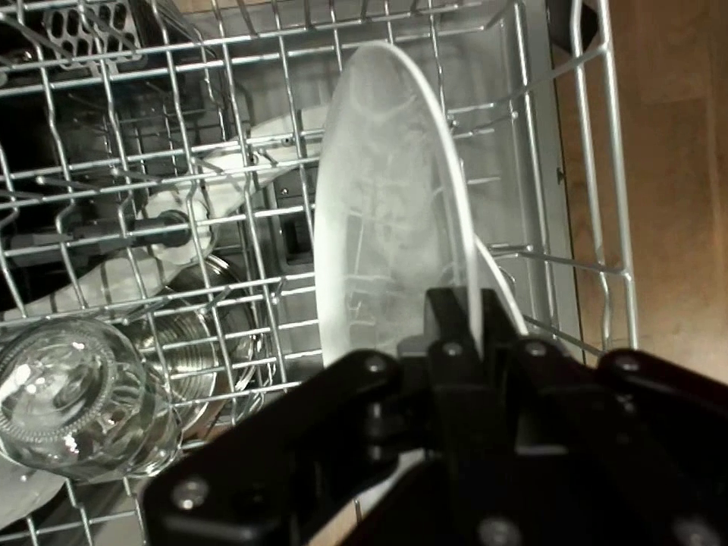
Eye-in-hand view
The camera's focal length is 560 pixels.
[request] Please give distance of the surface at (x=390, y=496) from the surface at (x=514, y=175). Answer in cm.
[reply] 78.1
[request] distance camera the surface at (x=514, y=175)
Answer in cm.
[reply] 81.6
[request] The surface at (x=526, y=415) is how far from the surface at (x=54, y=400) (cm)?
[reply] 23.9
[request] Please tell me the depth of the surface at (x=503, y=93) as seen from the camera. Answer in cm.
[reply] 81.4
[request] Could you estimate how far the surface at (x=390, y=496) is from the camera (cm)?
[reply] 8.7
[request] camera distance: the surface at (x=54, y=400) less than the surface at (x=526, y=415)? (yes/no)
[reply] no
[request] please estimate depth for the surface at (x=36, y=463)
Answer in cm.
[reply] 26.7
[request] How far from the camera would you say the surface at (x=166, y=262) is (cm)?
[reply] 44.0
